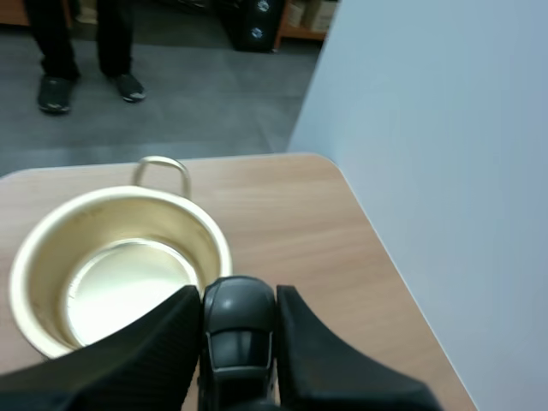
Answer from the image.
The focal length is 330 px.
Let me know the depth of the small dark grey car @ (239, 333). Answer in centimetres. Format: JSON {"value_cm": 10.2}
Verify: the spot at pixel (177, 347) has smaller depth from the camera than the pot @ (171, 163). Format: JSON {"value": true}
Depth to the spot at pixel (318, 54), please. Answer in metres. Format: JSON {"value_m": 2.309}
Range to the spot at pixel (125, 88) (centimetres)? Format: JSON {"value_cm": 148.3}
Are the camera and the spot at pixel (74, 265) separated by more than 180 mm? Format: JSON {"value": true}
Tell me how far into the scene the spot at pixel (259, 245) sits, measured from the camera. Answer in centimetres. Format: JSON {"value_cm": 40.0}
